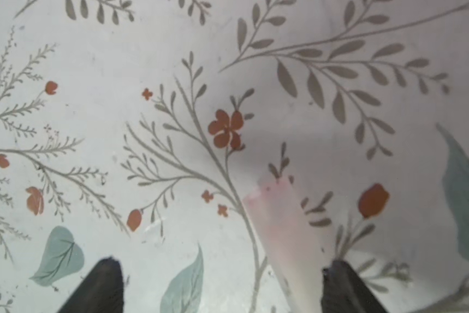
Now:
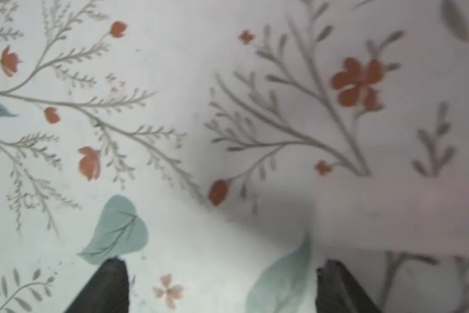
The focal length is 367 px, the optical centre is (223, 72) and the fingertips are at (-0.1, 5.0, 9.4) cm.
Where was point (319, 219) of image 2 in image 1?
[207, 236]
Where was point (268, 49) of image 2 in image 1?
[163, 103]
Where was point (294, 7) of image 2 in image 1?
[179, 71]
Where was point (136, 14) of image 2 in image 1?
[64, 75]
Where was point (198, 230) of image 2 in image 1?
[121, 251]
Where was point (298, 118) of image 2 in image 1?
[187, 158]
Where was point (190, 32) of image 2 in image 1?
[106, 90]
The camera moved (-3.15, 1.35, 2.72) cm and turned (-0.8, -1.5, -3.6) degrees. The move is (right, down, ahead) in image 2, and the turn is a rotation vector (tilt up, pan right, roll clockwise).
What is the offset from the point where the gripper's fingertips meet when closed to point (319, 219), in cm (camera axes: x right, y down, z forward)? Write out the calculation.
In image 1: (207, 236)
Lens distortion: small
Corrected for the turn = (207, 236) rotated by (0.8, 1.5, 3.6) degrees = (207, 229)
Parallax in x = 207 - 319 = -112 px
Pixels from centre = 207 - 223 = -16 px
Depth = (focal length * move right - pixels from centre * move ahead) / parallax = (367 * (-3.15) - (-16) * 2.72) / (-112) = (-1156.05 - (-43.52)) / (-112) = -1112.53 / (-112) = 9.9 cm
Right of the camera ≈ 2.6 cm
Down from the camera ≈ 3.8 cm
From the fingertips = (right, down, depth) - fingertips = (2.6, 3.8, 9.9) - (-0.1, 5.0, 9.4) = (2.7, -1.2, 0.5) cm
Between the fingers? maybe
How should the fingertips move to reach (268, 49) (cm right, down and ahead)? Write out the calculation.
In image 1: (163, 103)
Lens distortion: small
Corrected for the turn = (163, 103) rotated by (0.8, 1.5, 3.6) degrees = (171, 94)
Parallax in x = 171 - 268 = -97 px
Pixels from centre = 171 - 223 = -52 px
Depth = (focal length * move right - pixels from centre * move ahead) / parallax = (367 * (-3.15) - (-52) * 2.72) / (-97) = (-1156.05 - (-141.44)) / (-97) = -1014.61 / (-97) = 10.5 cm
Right of the camera = (x - centre x) * depth / focal length = (268 - 223) * 10.5 / 367 = 1.3 cm
Down from the camera = (y - centre y) * depth / focal length = (49 - 72) * 10.5 / 367 = -0.7 cm
From the fingertips = (right, down, depth) - fingertips = (1.3, -0.7, 10.5) - (-0.1, 5.0, 9.4) = (1.4, -5.7, 1.1) cm
Between the fingers? no
